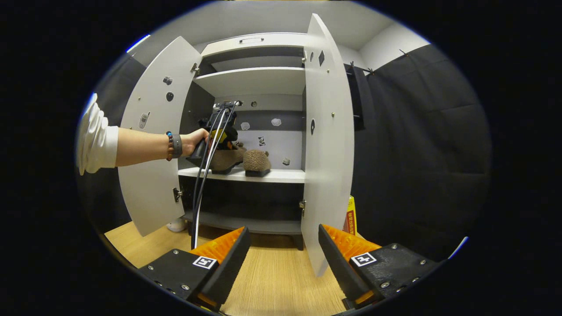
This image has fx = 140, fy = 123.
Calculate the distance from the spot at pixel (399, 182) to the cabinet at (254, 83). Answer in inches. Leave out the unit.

43.0

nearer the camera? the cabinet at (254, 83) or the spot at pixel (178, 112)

spot at pixel (178, 112)

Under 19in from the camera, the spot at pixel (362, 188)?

no

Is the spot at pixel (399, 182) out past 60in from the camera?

no

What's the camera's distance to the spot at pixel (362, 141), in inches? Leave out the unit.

33.5

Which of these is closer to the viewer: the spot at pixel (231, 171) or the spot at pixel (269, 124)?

spot at pixel (231, 171)

